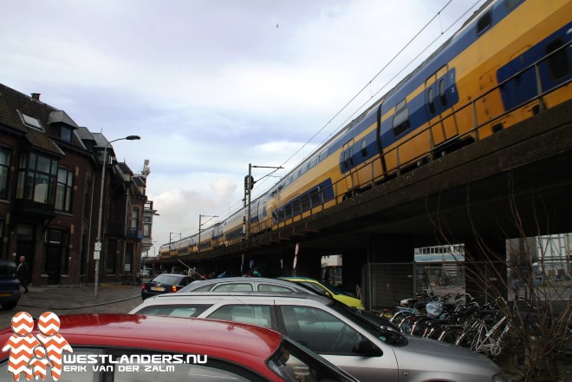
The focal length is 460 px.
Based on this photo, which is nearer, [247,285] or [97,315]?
[97,315]

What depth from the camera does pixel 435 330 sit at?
28.7 feet

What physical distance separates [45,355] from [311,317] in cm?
314

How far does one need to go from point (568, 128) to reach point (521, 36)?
321 centimetres

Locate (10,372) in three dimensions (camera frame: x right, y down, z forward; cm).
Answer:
(-140, 92, 234)

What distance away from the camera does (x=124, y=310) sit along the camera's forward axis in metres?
18.3

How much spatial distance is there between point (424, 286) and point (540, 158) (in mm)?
6467

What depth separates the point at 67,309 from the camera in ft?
57.8

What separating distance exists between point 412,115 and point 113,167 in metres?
33.1

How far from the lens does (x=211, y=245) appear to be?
6025 centimetres

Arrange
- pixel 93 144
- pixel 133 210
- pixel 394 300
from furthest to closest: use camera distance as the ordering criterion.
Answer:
pixel 133 210, pixel 93 144, pixel 394 300

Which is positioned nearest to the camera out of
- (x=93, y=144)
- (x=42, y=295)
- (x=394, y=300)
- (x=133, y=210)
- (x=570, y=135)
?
(x=570, y=135)

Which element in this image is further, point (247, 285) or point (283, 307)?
point (247, 285)

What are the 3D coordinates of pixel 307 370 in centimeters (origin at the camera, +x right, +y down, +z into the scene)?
(13, 111, 285)

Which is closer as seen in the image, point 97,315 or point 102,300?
point 97,315

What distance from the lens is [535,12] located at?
8.46 metres

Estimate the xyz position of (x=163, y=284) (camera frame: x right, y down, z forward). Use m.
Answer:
(-4.94, 3.75, 18.59)

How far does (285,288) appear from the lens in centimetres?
836

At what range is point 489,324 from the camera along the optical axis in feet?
28.6

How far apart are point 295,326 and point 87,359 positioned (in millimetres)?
2991

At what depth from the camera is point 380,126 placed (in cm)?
1557

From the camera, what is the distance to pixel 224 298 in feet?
17.8

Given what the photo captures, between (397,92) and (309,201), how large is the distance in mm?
8002
